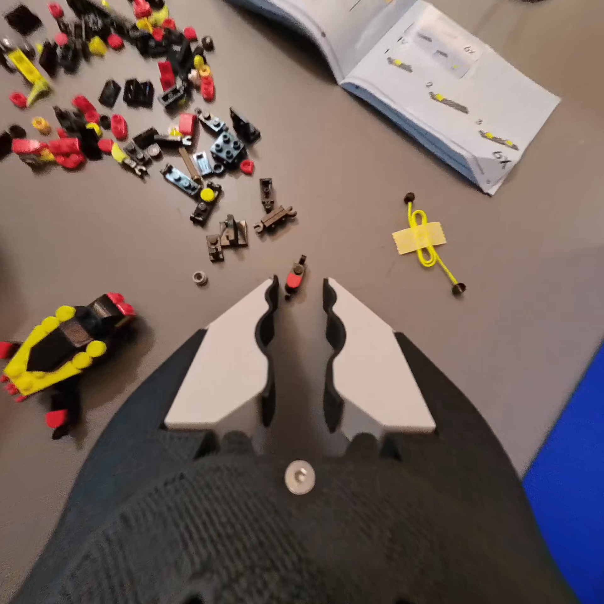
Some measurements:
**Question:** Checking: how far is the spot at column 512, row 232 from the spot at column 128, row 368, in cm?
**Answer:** Just about 25.9 cm.

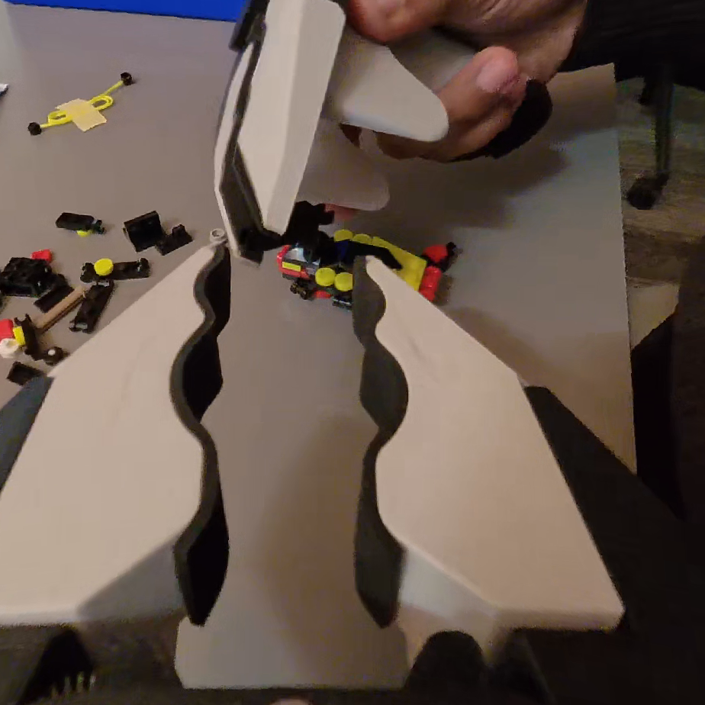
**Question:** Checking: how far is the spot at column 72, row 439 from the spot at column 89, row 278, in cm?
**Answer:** Just about 19.6 cm.

